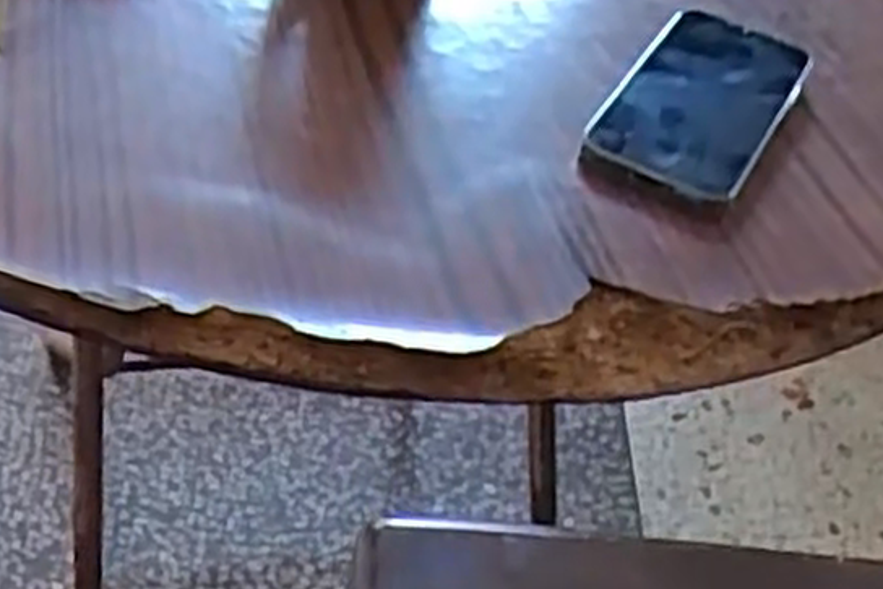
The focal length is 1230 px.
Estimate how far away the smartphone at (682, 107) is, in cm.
64.8
